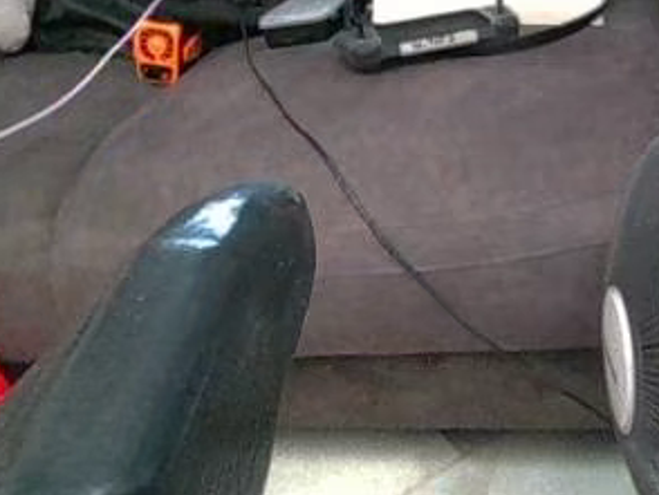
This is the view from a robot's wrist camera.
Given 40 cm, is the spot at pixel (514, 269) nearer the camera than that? No
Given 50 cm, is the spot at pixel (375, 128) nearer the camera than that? No
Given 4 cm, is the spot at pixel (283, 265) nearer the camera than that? No
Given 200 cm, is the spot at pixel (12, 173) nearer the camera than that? Yes
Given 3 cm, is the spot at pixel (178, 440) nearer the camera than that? No
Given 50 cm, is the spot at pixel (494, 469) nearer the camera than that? No
